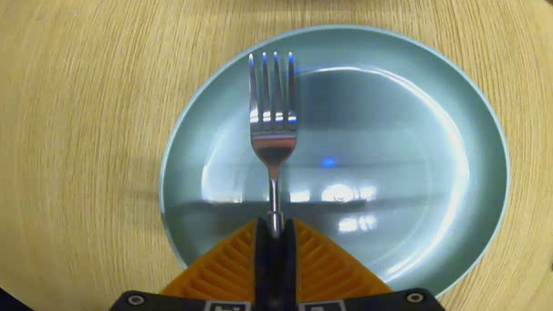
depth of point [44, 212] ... 21.5 centimeters
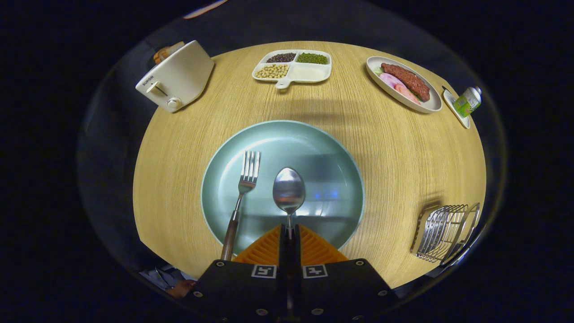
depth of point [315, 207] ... 18.0 centimeters
